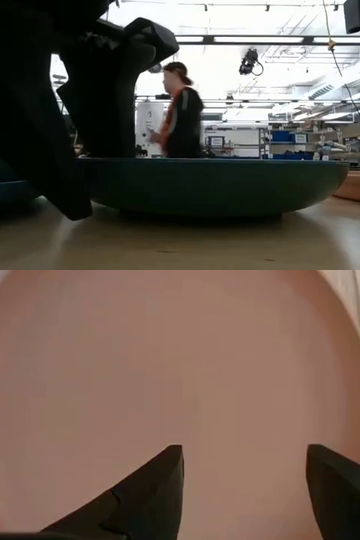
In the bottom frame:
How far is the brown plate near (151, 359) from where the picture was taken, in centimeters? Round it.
16 cm.
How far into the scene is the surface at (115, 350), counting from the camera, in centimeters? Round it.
16 cm.
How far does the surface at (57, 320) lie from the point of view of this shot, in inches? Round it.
6 in.
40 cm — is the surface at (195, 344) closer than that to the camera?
Yep.
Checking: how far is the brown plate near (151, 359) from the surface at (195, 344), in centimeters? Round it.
2 cm.
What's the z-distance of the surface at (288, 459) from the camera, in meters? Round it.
0.18 m.
